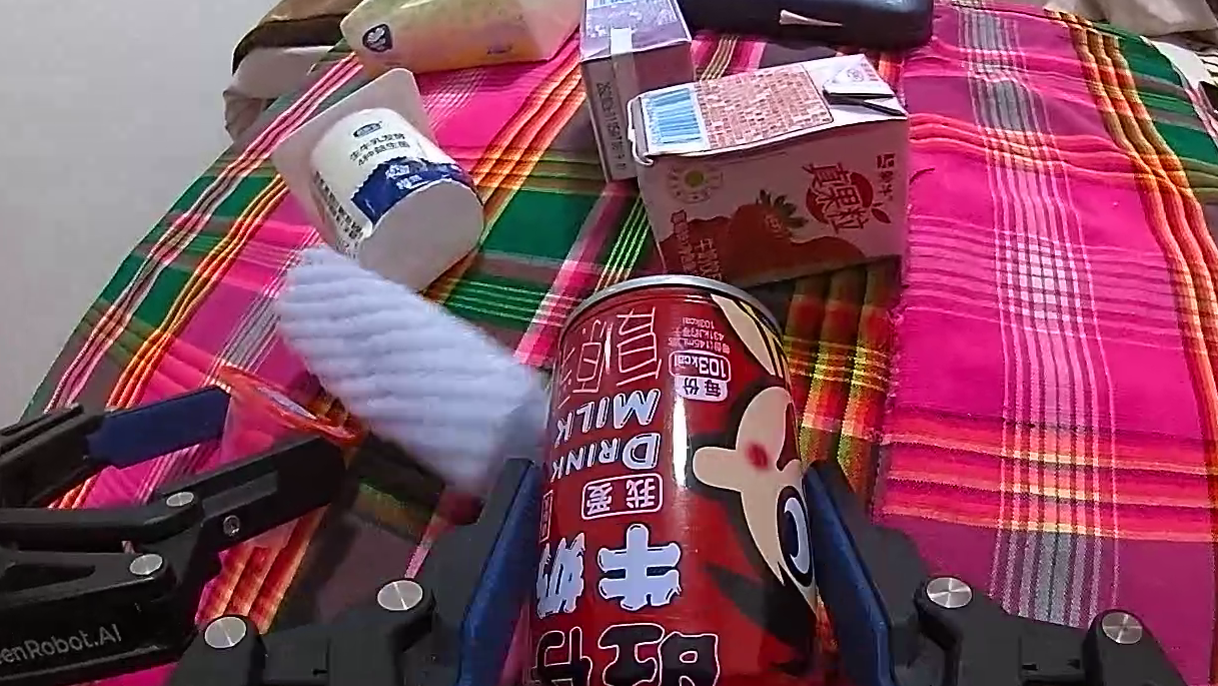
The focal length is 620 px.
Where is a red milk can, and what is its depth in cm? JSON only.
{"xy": [680, 511], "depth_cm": 9.0}
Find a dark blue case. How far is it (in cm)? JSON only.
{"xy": [810, 0], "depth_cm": 25.5}
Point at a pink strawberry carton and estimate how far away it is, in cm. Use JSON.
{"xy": [770, 180], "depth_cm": 15.0}
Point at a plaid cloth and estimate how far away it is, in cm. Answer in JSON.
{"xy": [1080, 310], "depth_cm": 15.0}
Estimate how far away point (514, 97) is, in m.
0.279
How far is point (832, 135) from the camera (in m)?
0.140
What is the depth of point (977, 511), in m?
0.123
